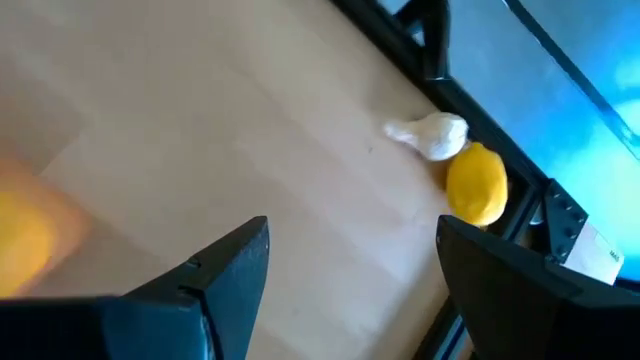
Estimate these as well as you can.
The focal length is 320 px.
For alignment with the garlic bulb located at (x=432, y=133), the direction of travel is right.
Measured along the approach axis, the fingertips are short of the garlic bulb located at (x=432, y=133) by 6.6 in.
Projected onto the approach axis, the distance from the fingertips to the lemon located at (x=477, y=183) comes to 6.3 in.
Seen from the wrist camera, the lemon located at (x=477, y=183) is offset from the fingertips by 4.8 in to the right.
